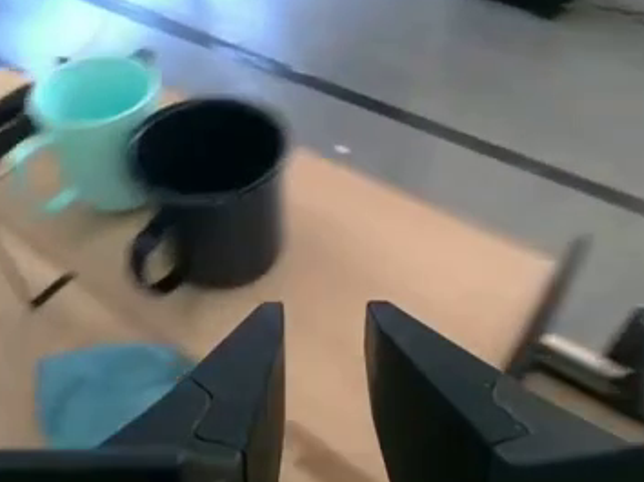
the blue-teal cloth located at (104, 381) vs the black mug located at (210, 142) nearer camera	the black mug
